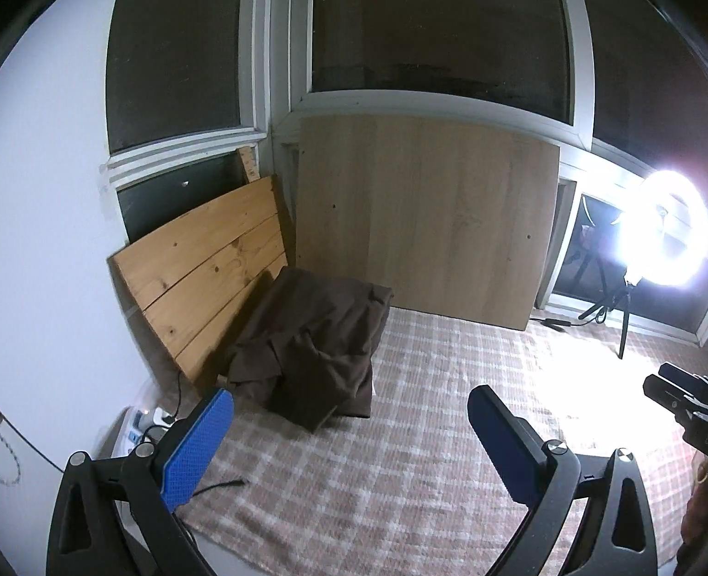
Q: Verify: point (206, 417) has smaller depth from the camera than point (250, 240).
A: Yes.
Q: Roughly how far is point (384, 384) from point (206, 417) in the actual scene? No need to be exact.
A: 398 mm.
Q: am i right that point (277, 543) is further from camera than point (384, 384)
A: No.
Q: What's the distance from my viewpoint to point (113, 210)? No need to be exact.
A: 296 mm.
